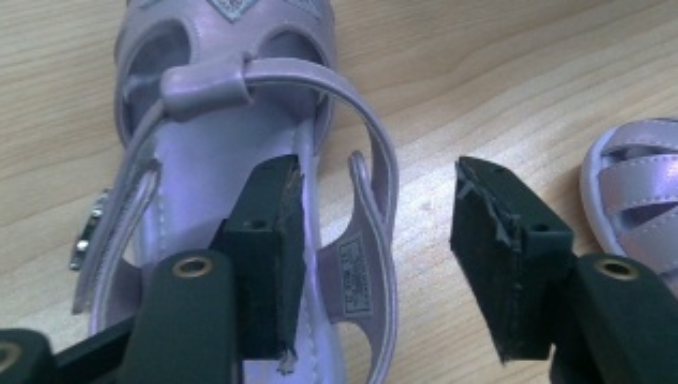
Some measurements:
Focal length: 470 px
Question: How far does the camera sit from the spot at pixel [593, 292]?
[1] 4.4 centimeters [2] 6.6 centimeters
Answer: [2]

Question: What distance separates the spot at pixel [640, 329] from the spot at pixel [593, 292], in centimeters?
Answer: 0.8 centimeters

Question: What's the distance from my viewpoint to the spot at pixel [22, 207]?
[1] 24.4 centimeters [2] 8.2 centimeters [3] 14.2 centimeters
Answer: [3]

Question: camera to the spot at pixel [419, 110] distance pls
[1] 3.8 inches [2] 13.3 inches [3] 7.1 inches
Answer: [3]

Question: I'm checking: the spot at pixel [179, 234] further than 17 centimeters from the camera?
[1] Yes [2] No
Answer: [2]

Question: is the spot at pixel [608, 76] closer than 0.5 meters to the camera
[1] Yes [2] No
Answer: [1]

